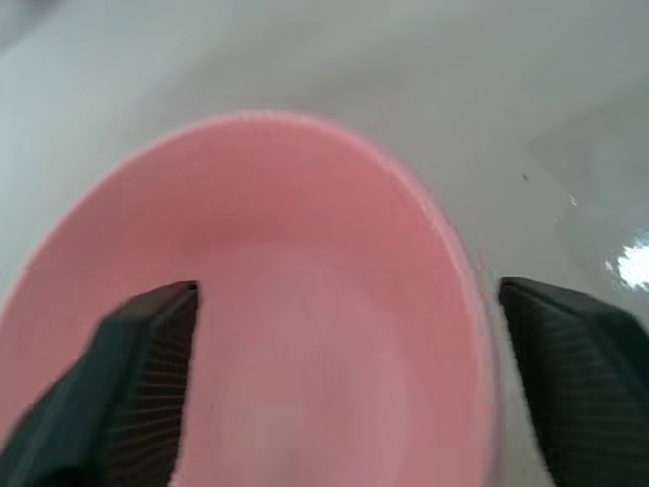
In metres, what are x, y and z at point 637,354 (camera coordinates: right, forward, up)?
(0.039, 0.069, -0.014)

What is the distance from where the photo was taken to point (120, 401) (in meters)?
0.062

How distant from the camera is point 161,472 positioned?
73 mm

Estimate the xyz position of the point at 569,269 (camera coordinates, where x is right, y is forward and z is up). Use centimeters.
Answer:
(6.5, 14.7, -0.7)

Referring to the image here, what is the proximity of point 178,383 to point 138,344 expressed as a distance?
1.7cm

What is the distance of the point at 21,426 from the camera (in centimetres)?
6.0

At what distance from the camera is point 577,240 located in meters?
0.150

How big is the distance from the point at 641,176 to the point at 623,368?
10.2 cm

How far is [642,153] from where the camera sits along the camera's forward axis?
0.152m

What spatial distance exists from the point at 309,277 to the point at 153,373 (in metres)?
0.089

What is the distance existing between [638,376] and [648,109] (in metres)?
0.116

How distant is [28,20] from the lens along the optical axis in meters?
0.350

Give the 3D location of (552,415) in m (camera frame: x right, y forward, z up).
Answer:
(0.034, 0.082, -0.026)

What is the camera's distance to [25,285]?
0.158m

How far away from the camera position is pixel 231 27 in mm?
252

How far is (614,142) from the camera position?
0.155m
